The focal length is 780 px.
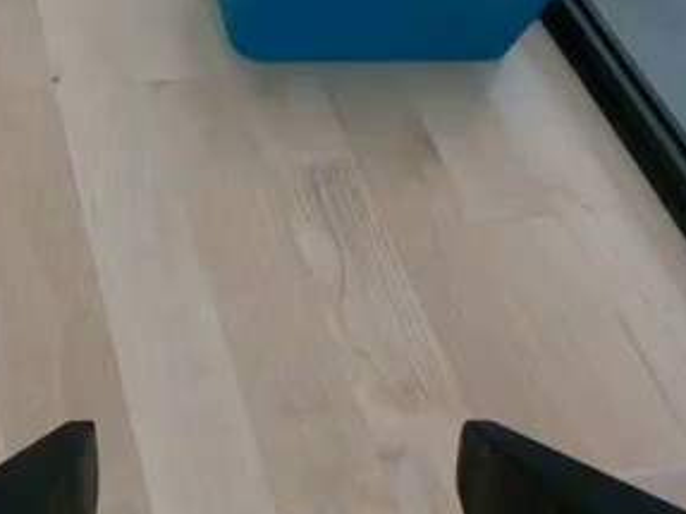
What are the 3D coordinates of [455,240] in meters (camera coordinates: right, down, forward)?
(0.051, -0.007, 0.388)

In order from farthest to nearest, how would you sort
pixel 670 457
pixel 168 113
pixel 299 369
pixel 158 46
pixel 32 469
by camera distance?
pixel 158 46
pixel 168 113
pixel 670 457
pixel 299 369
pixel 32 469

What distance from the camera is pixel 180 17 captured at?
1.404 ft

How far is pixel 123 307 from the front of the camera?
1.030 feet

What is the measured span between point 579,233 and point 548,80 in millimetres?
110

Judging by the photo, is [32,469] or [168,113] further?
[168,113]

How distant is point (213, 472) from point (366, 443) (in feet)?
0.209

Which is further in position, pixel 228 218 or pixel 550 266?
pixel 550 266

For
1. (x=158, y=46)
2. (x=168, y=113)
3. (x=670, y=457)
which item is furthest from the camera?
(x=158, y=46)

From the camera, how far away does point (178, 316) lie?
1.048 ft

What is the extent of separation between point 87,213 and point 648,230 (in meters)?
0.282

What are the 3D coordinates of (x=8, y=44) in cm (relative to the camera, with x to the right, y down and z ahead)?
(-17.1, -11.0, 38.1)

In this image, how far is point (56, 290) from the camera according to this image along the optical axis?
30.9cm

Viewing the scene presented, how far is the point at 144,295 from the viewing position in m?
0.321

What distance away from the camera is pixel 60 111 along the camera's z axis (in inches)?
14.42

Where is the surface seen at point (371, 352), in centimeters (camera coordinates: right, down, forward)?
(1.1, 4.1, 33.7)

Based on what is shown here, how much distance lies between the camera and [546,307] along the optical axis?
0.379 meters

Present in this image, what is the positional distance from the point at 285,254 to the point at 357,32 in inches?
5.46

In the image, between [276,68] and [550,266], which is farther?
[276,68]

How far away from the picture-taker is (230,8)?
40.8cm

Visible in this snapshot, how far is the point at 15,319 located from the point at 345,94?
21.6 centimetres

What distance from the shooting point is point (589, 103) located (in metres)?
0.477

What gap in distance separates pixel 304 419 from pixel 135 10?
0.249m
